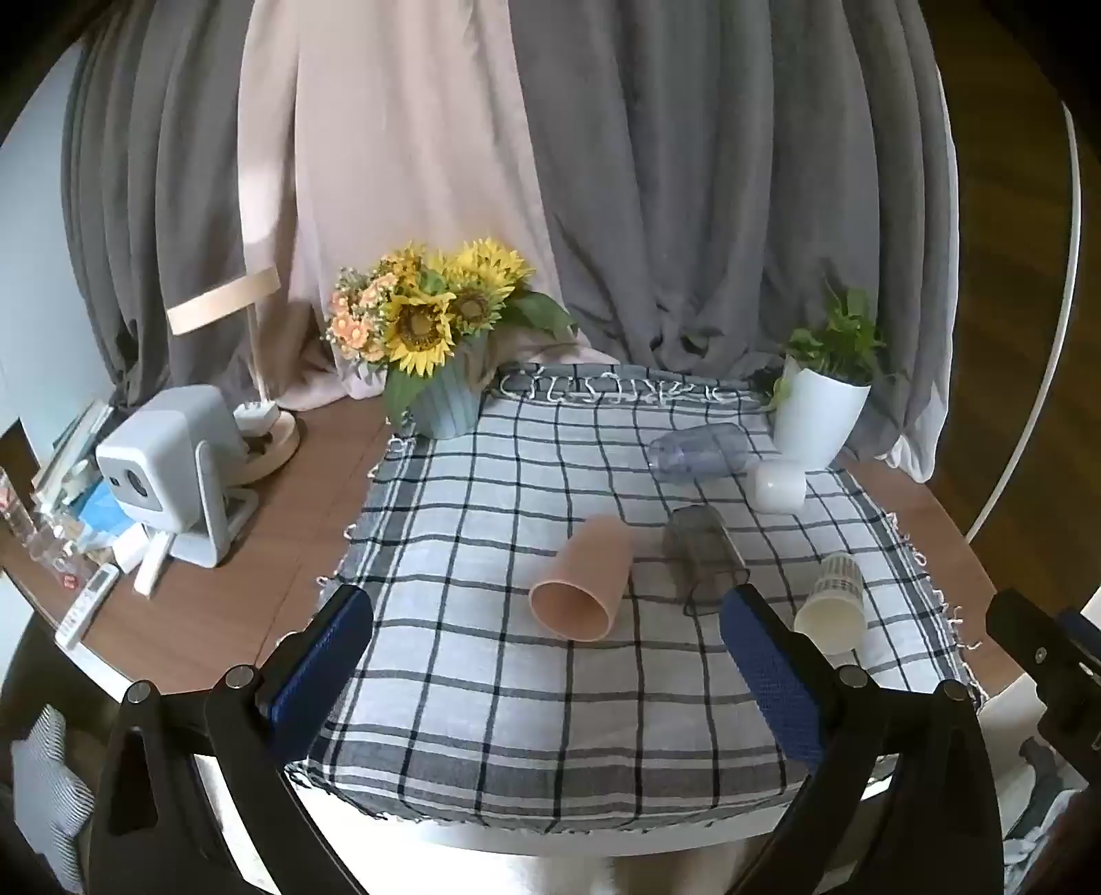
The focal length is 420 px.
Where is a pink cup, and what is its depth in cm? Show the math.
Position in the image: (598, 585)
Edge pixels: (557, 553), (620, 601)
Size in the image = √((620 − 557)² + (601 − 553)²) = 79 px
Real size ≈ 6.7 cm
Depth = focal length × real size / size in the image = 420 × 6.7 / 79 = 35.6 cm
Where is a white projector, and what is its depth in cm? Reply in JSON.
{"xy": [200, 449], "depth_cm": 34.9}
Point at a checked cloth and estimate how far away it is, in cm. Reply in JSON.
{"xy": [464, 712], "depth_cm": 29.5}
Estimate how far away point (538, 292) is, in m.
0.618
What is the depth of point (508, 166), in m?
0.499
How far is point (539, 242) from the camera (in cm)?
60.8
